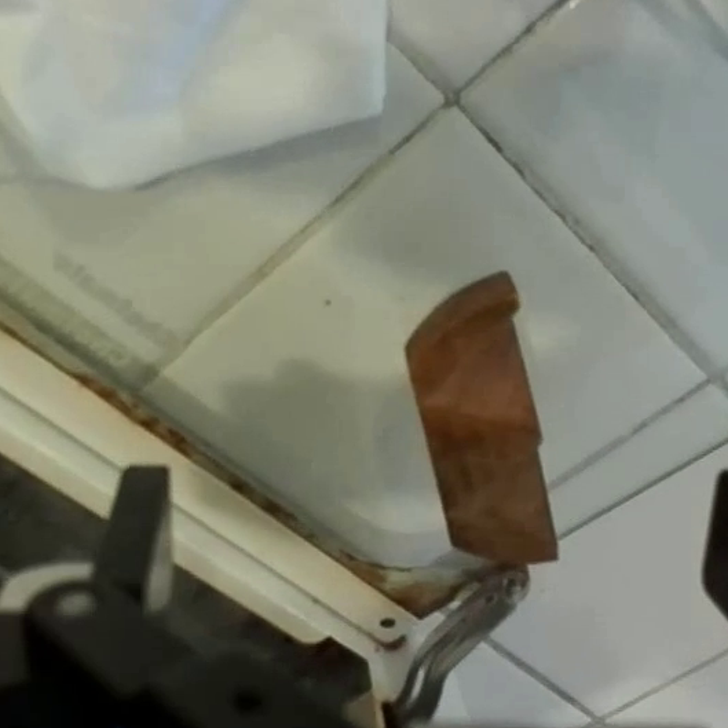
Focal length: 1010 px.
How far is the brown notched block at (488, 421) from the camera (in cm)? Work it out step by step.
Real size: about 2.4 cm
Endpoints: (423, 432), (535, 414)
Apparent size = sqrt((535 - 423)^2 + (432 - 414)^2) = 113 px
Distance = focal length * real size / apparent size = 1010 * 2.4 / 113 = 21.5 cm
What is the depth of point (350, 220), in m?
0.241
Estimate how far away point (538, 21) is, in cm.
21.5
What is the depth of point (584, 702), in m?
0.361
